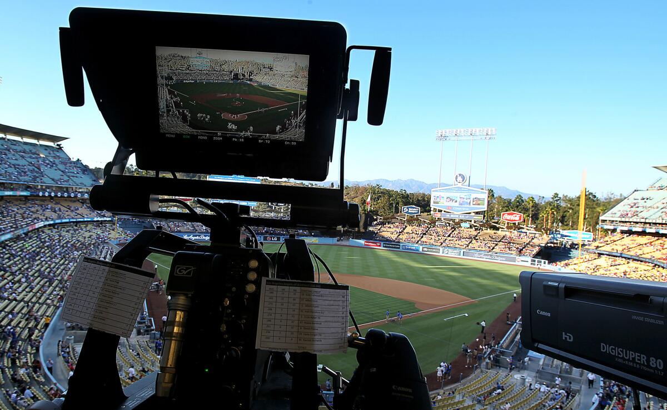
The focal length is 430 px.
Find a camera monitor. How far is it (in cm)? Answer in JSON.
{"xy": [210, 88], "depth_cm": 55.0}
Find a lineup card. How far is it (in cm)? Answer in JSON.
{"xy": [303, 316], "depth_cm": 54.1}
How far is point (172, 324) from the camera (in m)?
0.540
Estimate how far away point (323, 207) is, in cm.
55.3
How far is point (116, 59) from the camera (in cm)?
54.9
